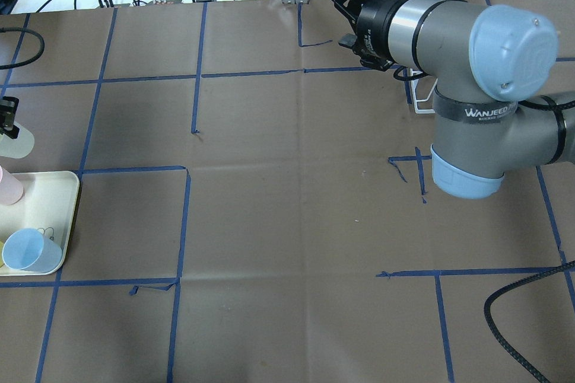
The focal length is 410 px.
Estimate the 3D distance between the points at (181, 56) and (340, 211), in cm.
55.4
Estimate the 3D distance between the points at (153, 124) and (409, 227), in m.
0.604
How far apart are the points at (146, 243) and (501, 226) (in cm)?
69.9
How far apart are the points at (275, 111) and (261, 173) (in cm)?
15.8
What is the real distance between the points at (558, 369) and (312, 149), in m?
0.593
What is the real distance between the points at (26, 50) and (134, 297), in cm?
71.9
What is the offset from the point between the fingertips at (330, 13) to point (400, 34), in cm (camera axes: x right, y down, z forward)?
5.8, 8.5, -17.0
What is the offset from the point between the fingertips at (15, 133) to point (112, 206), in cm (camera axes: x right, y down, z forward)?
10.8, 13.9, 14.3
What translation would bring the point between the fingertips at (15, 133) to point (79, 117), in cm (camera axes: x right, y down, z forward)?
-1.1, -5.8, 23.8
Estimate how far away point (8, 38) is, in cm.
108.8
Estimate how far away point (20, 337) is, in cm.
76.9
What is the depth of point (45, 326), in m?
0.773
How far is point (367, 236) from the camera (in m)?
0.810
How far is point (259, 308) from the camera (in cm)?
76.9
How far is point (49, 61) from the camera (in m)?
1.040
